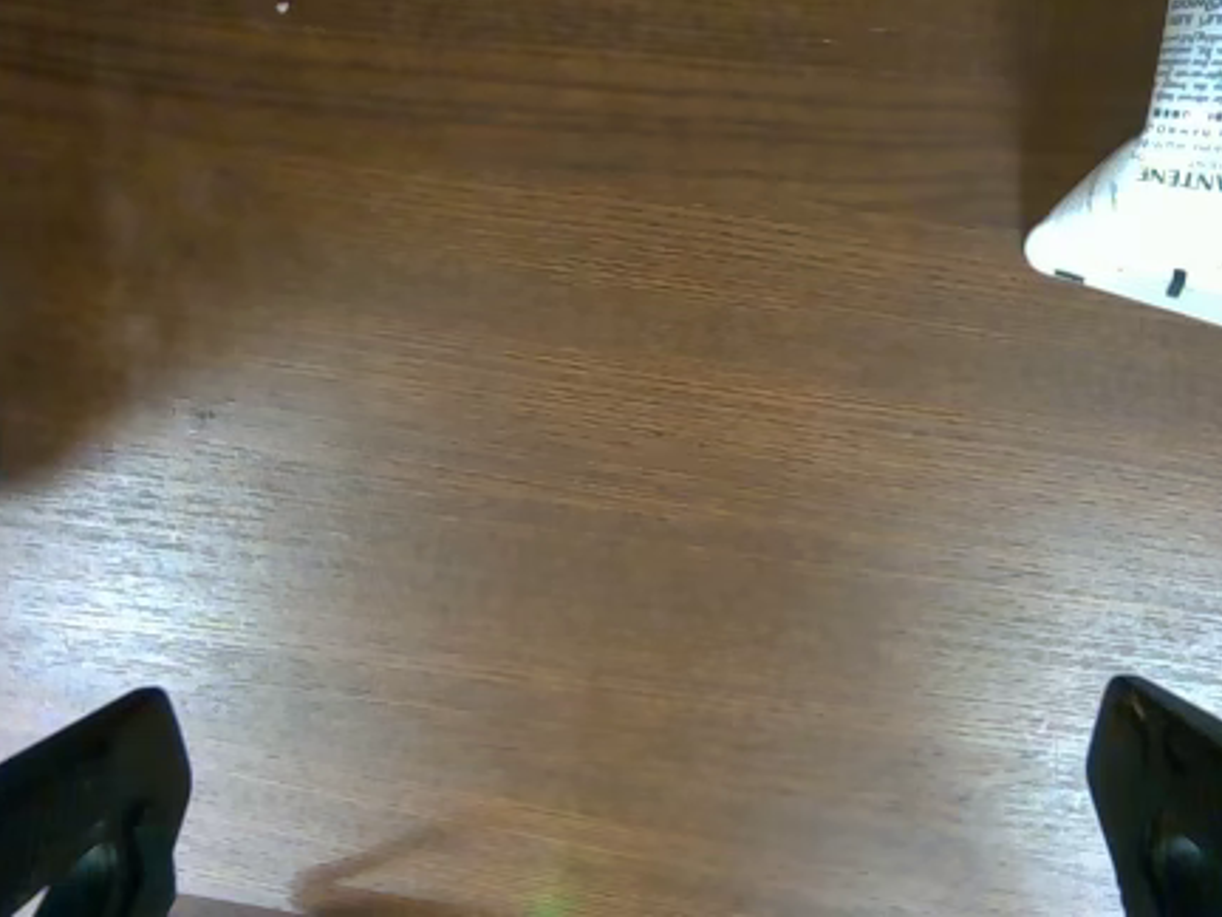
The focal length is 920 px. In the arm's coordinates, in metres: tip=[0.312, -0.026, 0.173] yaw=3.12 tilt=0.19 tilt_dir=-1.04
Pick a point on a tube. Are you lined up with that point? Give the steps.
Tube: at (1203, 225)
Where the gripper would land: (704, 343)
Offset right in the picture ~ 0.112 m
Offset up in the picture ~ 0.042 m
Picture right, in the arm's axes = (cos(yaw), sin(yaw)) = (cos(3.12), sin(3.12)) = (-1.000, 0.022)
Picture up, in the arm's axes = (-sin(yaw), cos(yaw)) = (-0.022, -1.000)
Move = offset right * picture right + offset up * picture up = 0.112 * (-1.000, 0.022) + 0.042 * (-0.022, -1.000) = (-0.113, -0.040) m
New position = tip + move = (0.312, -0.026) + (-0.113, -0.040) = (0.199, -0.066) m
Length of the move = sqrt((-0.113)**2 + (-0.040)**2) = 0.120 m
Lined up (within 0.02 m)? 0.120 >= 0.02, so no
